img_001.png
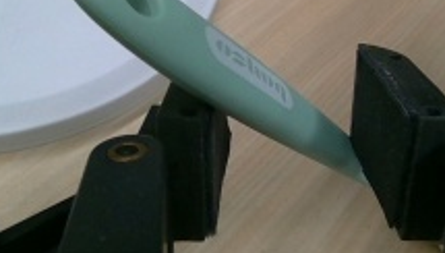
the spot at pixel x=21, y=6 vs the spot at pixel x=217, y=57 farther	The spot at pixel x=21, y=6
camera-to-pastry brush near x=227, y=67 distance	8.4cm
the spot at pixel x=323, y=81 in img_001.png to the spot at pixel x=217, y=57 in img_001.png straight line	13.6cm
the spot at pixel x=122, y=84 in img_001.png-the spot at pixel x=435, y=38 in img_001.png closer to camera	The spot at pixel x=122, y=84 in img_001.png
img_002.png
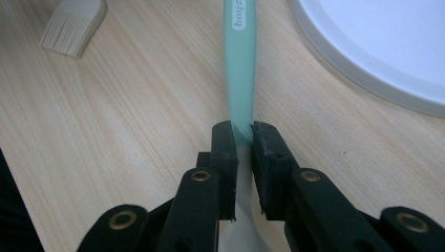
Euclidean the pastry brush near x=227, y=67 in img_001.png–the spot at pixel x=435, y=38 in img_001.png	20.1cm
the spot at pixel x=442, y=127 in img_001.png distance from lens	7.5cm
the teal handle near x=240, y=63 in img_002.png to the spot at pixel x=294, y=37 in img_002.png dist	7.3cm
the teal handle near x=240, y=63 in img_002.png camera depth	9.3cm
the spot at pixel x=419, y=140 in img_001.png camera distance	7.6cm
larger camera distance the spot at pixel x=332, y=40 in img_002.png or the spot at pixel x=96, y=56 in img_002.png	The spot at pixel x=96, y=56 in img_002.png
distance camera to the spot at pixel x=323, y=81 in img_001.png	21.0cm
